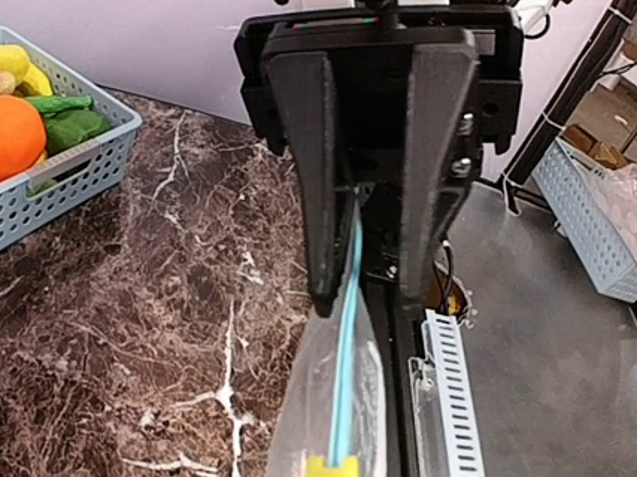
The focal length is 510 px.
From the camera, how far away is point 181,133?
2.071ft

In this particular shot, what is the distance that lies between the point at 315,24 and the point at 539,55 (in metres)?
0.643

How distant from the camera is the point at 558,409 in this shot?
0.502 meters

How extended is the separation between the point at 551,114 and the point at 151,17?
617 mm

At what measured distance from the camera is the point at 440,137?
14.1 centimetres

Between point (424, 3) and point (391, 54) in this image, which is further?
point (424, 3)

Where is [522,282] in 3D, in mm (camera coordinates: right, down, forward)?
(275, 58, 652)

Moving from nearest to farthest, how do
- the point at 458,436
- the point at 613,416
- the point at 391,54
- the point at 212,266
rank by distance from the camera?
the point at 391,54, the point at 458,436, the point at 212,266, the point at 613,416

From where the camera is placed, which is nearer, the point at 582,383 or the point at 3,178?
the point at 3,178

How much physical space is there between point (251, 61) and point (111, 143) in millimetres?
337

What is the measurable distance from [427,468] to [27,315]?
0.361 m

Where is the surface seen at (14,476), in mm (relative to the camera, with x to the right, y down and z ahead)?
(-209, 159, 280)

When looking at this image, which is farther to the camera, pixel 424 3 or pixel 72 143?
pixel 72 143

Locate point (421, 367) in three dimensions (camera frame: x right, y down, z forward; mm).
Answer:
(100, 125, 482)

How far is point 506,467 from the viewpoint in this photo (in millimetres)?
424

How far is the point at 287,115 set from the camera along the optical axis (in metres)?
0.152

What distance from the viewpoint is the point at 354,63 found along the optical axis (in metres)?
0.159

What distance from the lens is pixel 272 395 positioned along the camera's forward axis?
40.6cm

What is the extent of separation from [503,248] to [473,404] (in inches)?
11.65

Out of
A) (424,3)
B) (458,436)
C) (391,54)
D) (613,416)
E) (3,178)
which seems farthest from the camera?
(613,416)

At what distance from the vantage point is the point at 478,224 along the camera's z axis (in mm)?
718

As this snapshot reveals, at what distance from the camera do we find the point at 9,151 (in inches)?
13.87

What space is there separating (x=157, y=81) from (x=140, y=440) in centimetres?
56.1
